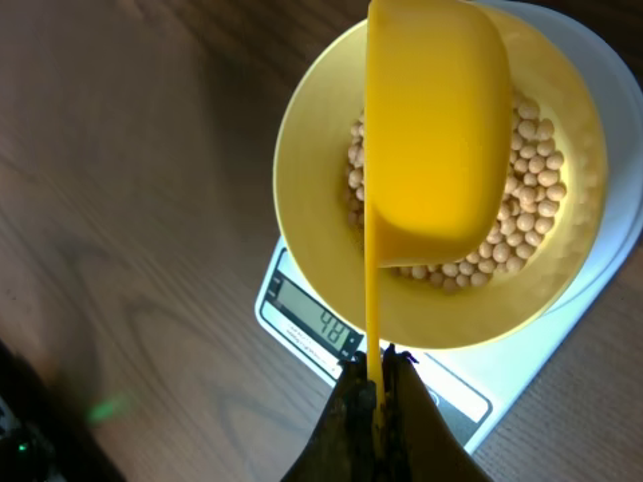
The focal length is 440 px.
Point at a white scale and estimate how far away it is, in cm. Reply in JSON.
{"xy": [478, 376], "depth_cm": 20.9}
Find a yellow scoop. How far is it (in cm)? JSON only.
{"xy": [440, 87], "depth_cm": 7.9}
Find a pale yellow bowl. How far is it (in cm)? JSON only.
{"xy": [437, 320], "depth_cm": 16.7}
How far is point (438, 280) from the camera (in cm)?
19.0
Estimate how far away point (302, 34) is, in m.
0.259
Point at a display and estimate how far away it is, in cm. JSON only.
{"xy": [294, 299], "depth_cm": 26.0}
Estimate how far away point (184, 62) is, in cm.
30.4
